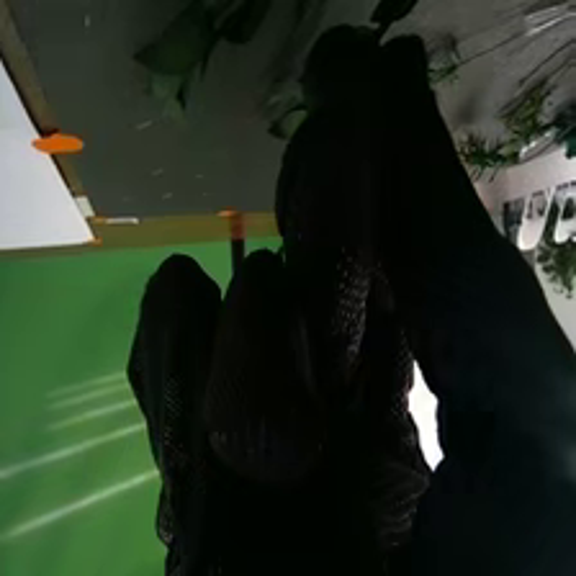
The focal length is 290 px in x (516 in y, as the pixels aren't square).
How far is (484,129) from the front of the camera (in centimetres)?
20.5

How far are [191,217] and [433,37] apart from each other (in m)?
0.224

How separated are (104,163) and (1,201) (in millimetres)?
79

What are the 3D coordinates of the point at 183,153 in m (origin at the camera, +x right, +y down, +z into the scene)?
(-0.062, -0.044, 0.169)

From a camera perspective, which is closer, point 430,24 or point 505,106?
point 430,24

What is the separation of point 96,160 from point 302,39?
0.401ft

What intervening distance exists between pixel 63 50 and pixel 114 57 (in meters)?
0.015

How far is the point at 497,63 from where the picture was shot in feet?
0.471

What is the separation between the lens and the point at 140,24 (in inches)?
3.64

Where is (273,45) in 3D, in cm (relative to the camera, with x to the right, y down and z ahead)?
(-0.6, -5.2, 11.0)

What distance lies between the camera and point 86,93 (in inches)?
4.50

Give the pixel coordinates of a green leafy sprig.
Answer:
(291, 122)

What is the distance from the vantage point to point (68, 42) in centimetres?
9.3

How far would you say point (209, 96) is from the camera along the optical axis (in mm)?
130

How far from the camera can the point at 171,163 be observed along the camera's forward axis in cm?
17.8

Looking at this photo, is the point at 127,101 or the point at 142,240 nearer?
the point at 127,101

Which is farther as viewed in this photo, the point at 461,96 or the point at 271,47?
the point at 461,96

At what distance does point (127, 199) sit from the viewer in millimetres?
214
